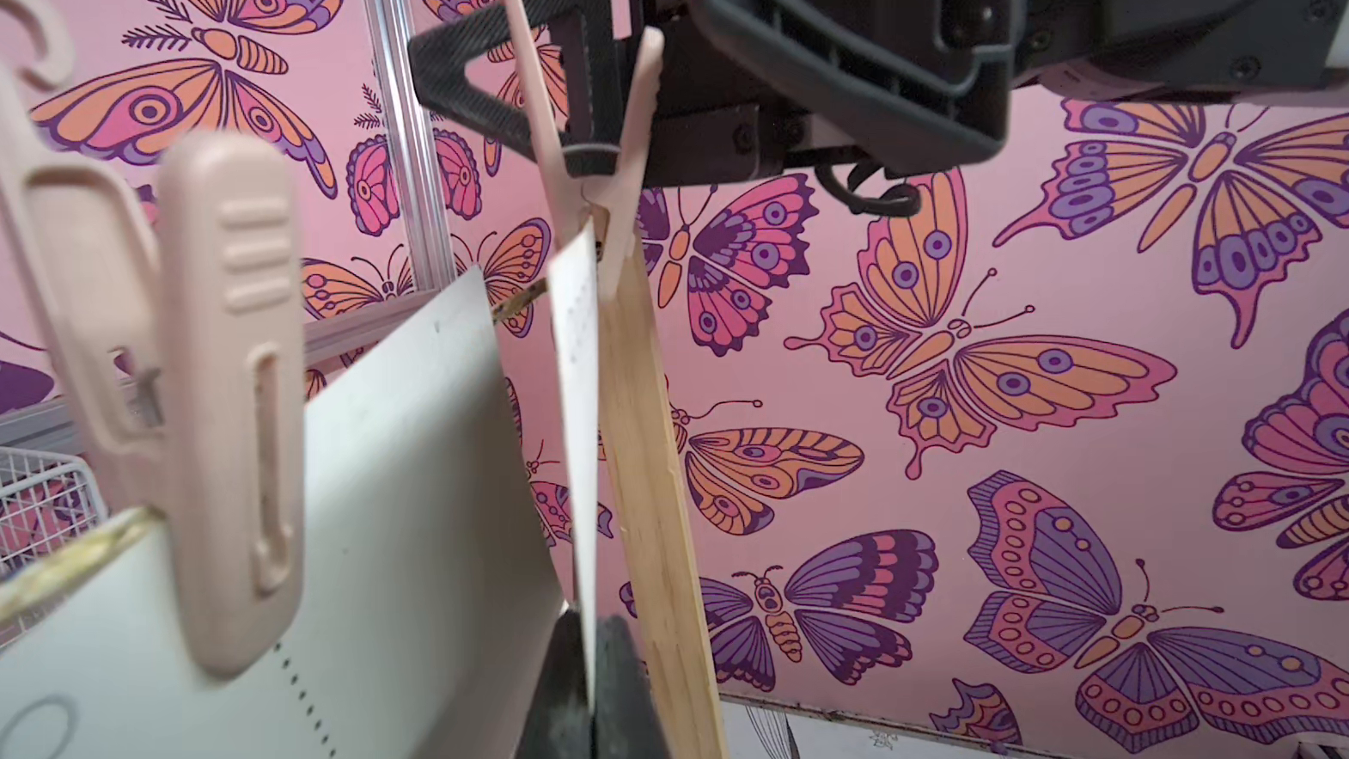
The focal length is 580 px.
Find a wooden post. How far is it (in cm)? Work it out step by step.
Location: (642, 454)
Edges: (626, 556), (691, 545)
Size in pixels = sqrt((691 - 626)^2 + (556 - 545)^2) = 66 px
Real size: about 2.6 cm
Depth = focal length * real size / size in pixels = 580 * 2.6 / 66 = 22.8 cm
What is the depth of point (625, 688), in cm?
7.6
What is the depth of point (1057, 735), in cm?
51.5
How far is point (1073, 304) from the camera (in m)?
0.448
